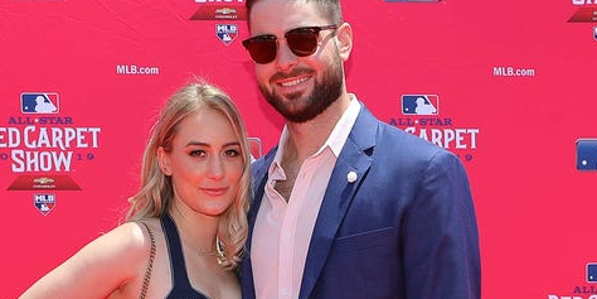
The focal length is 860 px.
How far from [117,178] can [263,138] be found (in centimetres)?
61

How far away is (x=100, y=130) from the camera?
3.39m

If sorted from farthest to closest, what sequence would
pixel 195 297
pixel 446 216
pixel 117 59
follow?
pixel 117 59, pixel 195 297, pixel 446 216

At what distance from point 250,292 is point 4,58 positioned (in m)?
1.56

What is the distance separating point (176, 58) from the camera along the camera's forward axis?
135 inches

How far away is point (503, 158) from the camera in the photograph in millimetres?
3565

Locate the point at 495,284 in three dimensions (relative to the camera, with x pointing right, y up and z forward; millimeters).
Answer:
(806, -551, 3579)

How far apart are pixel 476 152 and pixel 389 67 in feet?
1.63

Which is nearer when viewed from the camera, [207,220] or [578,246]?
[207,220]

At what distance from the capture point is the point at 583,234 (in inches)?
141

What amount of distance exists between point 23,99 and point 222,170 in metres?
1.15

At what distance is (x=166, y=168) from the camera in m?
2.67

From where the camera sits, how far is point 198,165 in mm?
2601

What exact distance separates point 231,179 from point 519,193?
1450 mm

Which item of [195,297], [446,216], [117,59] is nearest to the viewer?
[446,216]

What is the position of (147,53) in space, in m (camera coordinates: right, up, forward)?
(-0.60, 0.38, 3.40)

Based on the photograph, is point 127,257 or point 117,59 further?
point 117,59

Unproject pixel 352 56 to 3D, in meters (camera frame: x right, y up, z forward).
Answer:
(0.22, 0.38, 3.53)

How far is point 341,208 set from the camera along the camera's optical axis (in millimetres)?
2190

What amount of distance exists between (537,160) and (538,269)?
444 mm

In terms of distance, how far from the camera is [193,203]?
2607 millimetres

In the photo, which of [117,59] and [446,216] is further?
[117,59]

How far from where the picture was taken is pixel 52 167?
3.40 m
